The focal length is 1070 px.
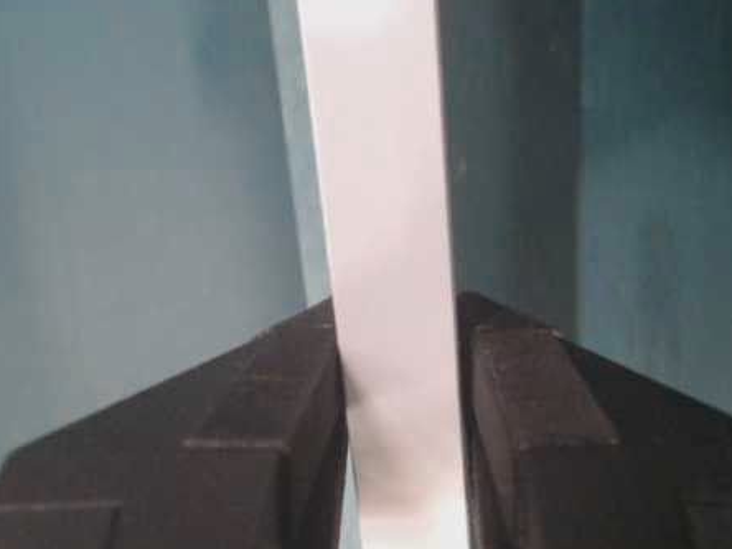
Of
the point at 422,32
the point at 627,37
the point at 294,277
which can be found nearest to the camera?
the point at 422,32

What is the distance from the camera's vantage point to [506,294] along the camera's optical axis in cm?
19.9

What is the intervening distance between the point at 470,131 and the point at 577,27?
1.00 inches

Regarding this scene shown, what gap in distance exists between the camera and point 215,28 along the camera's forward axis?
18.6cm

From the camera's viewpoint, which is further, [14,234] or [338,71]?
[14,234]

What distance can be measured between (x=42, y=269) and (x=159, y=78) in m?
0.045

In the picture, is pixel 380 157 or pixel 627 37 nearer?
pixel 380 157

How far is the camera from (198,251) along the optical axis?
0.667ft

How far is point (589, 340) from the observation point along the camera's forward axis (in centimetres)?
20.1

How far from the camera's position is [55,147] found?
197 mm

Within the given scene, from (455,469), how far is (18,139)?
0.106m

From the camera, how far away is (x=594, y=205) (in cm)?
19.1

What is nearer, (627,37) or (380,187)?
(380,187)

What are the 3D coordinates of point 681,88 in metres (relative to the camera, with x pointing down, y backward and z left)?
(-0.032, -0.182, -0.054)

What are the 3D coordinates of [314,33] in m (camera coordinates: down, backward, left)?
(-0.027, -0.118, 0.006)

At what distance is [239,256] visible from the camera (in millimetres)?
203

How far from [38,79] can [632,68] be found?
10.4cm

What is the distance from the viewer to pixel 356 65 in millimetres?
120

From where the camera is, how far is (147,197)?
0.200m

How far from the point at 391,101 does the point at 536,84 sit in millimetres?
69

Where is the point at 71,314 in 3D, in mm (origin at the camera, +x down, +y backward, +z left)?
(8, -210, 57)

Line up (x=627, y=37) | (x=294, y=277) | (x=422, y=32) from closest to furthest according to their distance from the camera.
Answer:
(x=422, y=32)
(x=627, y=37)
(x=294, y=277)

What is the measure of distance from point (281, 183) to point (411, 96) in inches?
3.09
